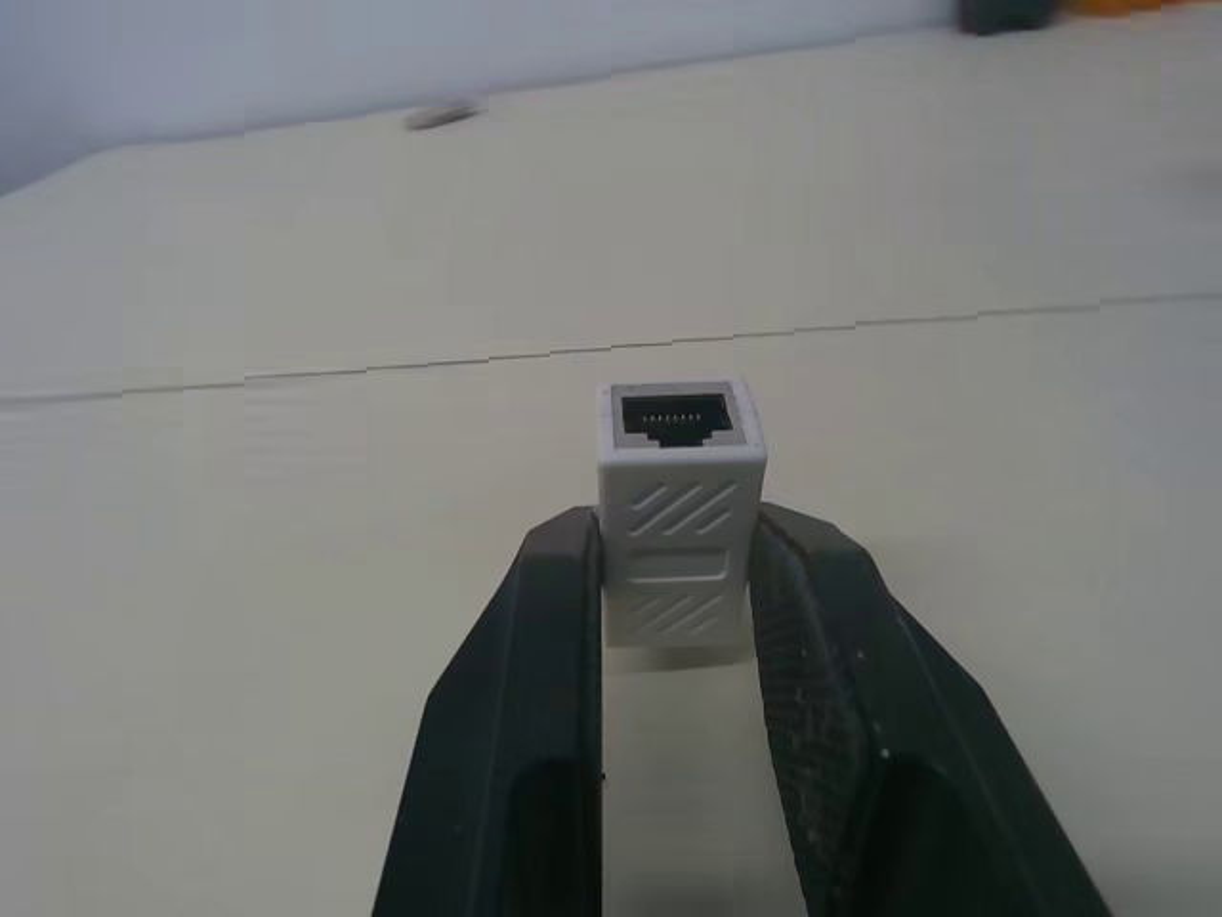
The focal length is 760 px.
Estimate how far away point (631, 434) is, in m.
0.092
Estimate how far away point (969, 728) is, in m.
0.060
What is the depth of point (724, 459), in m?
0.088
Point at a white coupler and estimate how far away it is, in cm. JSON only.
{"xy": [673, 501], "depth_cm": 9.2}
